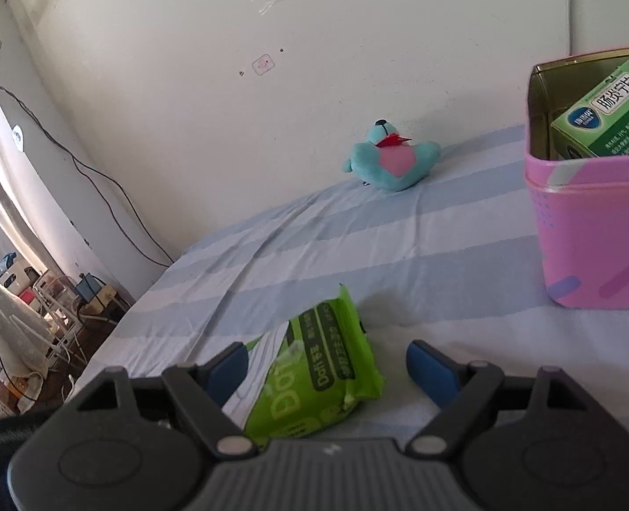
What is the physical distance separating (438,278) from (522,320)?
6.5 cm

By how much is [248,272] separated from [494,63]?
1.259 feet

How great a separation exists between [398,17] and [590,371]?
1.305ft

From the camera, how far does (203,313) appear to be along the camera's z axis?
35.8 cm

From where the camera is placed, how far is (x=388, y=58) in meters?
0.352

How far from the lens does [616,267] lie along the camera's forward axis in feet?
0.266

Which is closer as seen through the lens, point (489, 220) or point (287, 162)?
point (489, 220)

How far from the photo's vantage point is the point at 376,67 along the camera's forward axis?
0.366 metres

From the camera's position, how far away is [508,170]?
0.791 feet

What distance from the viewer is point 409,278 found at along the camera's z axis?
0.666 ft

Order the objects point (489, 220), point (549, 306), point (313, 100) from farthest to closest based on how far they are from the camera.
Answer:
point (313, 100) → point (489, 220) → point (549, 306)

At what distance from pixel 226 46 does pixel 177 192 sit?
36.3cm

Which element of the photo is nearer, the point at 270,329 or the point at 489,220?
the point at 489,220

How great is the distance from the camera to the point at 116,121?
629 millimetres

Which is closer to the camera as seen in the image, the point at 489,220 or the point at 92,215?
the point at 489,220

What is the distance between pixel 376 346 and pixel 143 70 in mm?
643

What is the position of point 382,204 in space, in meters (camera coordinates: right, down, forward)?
(0.067, -0.052, 0.326)

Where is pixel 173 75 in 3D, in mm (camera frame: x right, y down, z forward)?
(-254, -324, 492)

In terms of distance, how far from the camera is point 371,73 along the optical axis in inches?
14.72

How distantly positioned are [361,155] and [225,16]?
322 mm

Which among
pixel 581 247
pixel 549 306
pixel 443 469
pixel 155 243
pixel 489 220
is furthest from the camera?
pixel 155 243

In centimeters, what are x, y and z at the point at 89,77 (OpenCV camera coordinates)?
(-54.1, -43.0, 56.8)

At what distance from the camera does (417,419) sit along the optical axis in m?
0.117
